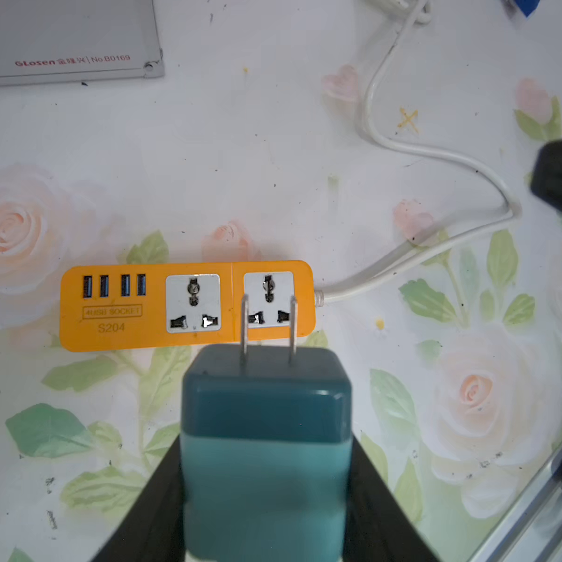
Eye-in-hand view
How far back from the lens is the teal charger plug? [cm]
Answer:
8.4 cm
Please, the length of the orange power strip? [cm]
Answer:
15.9 cm
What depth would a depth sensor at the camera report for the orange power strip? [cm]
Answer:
19.7 cm
